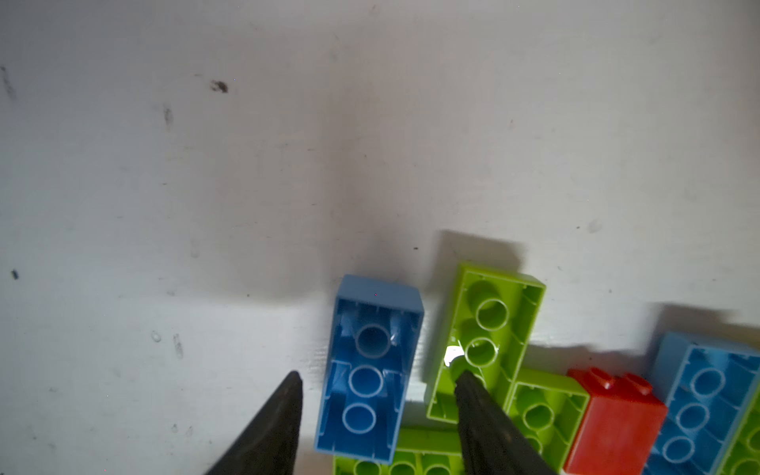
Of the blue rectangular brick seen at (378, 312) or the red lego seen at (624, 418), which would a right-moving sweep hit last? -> The red lego
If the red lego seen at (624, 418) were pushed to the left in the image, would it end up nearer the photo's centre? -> Yes
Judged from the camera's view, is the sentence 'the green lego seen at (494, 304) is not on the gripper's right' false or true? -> False
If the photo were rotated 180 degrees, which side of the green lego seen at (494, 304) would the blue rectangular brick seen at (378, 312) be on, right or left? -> Right
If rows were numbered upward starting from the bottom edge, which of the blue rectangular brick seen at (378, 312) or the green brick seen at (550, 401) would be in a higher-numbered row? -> The blue rectangular brick
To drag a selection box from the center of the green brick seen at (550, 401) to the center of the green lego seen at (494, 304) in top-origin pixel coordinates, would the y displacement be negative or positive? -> Negative
